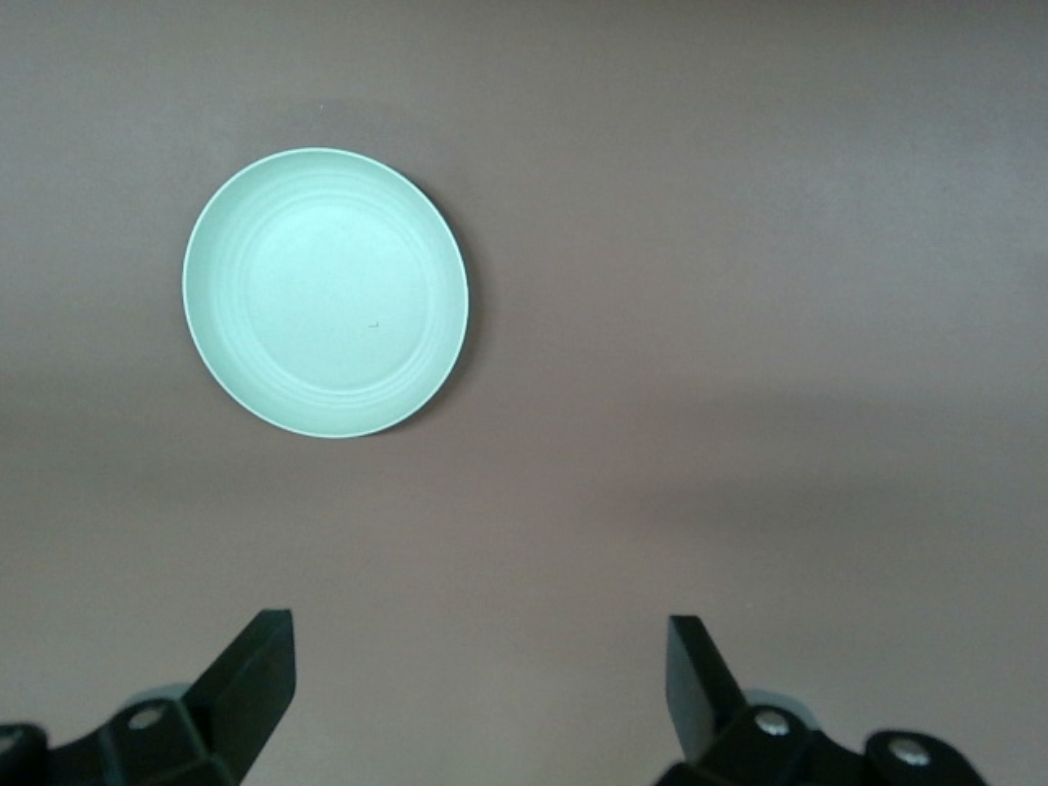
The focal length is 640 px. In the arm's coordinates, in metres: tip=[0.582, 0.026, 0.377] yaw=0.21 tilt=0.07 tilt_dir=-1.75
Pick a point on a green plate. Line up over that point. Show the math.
Green plate: at (325, 293)
Where the gripper would land: (522, 385)
Gap right in the picture ≈ -0.160 m
Gap up in the picture ≈ 0.078 m
Picture right, in the arm's axes = (cos(yaw), sin(yaw)) = (cos(0.21), sin(0.21)) = (0.978, 0.208)
Picture up, in the arm's axes = (-sin(yaw), cos(yaw)) = (-0.208, 0.978)
Move = gap right × picture right + gap up × picture up = -0.160 × (0.978, 0.208) + 0.078 × (-0.208, 0.978) = (-0.173, 0.043) m
Target = tip + move = (0.582, 0.026) + (-0.173, 0.043) = (0.409, 0.069) m
Distance to move = √((-0.173)² + 0.043²) = 0.178 m
Lined up before the move (within 0.02 m)? 0.178 ≥ 0.02, so no
